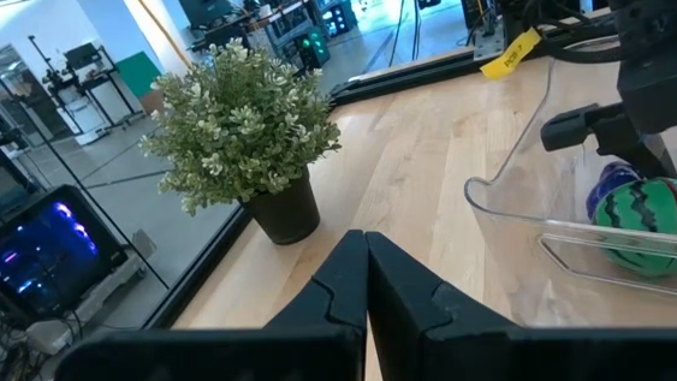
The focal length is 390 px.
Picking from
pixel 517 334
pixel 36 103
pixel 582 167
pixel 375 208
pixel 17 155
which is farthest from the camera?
pixel 36 103

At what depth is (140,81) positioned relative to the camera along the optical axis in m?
5.138

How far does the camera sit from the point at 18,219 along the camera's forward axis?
76.88 inches

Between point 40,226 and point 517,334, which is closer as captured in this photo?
point 517,334

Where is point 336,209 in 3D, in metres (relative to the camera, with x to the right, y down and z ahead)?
(-0.003, 0.023, 0.479)

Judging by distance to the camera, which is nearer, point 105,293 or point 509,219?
point 509,219

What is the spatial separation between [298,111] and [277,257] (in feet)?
0.576

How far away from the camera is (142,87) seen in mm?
5160

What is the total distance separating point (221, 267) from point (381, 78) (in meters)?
0.529

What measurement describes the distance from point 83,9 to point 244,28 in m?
2.169

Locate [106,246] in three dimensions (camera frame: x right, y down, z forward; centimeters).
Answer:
(-138.6, 33.8, 229.2)

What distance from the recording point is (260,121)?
336 mm

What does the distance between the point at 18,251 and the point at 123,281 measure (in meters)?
0.543

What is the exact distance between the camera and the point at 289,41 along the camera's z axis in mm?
4604

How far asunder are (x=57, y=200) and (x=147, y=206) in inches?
46.40

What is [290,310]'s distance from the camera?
0.065 metres

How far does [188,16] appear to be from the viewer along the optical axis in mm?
4369

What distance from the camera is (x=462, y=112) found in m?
0.576

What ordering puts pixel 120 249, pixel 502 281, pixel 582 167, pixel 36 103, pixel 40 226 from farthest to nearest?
pixel 36 103
pixel 120 249
pixel 40 226
pixel 582 167
pixel 502 281

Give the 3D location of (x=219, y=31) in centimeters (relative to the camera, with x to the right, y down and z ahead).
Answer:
(-135.8, -180.9, 436.9)

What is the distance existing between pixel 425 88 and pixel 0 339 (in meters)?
2.602

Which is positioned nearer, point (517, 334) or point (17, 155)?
point (517, 334)

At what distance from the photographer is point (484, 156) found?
45.8 centimetres
